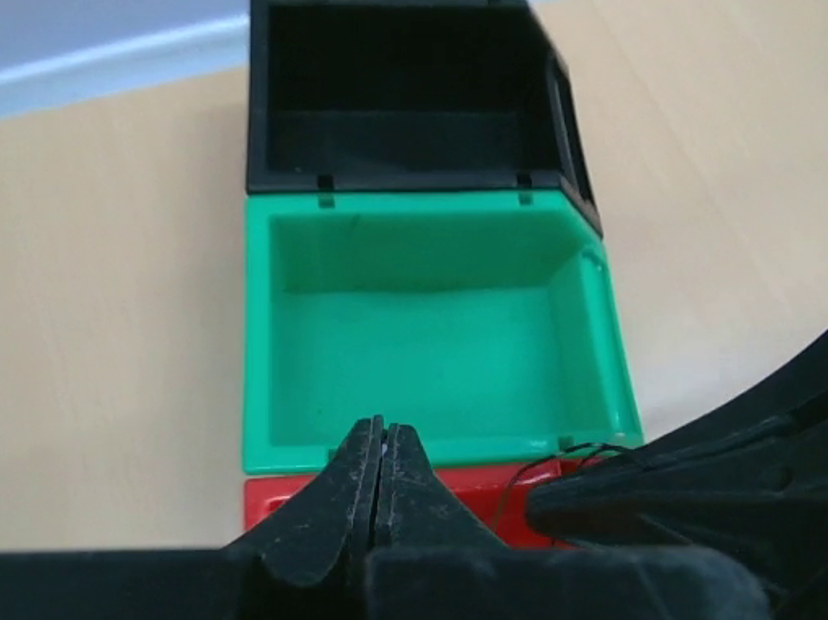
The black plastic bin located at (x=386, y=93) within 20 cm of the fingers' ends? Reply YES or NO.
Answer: NO.
